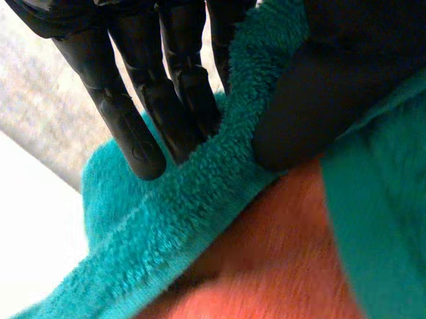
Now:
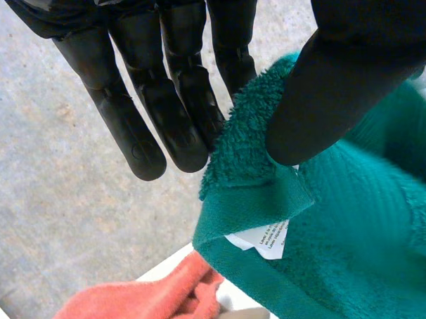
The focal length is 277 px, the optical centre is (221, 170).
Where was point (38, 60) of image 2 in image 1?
out of view
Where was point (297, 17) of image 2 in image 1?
out of view
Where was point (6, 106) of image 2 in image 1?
out of view
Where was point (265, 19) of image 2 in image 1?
out of view
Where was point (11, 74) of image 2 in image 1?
out of view
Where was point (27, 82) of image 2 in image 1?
out of view
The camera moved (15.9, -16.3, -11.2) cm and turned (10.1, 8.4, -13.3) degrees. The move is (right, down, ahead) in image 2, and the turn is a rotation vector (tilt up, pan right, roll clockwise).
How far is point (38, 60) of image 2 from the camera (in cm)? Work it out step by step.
Same point in image 1: out of view, so can't triangulate
Depth by eye ≈ 56.8 cm
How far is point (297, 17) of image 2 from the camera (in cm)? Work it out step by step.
Same point in image 1: out of view, so can't triangulate
Depth by eye ≈ 74.0 cm
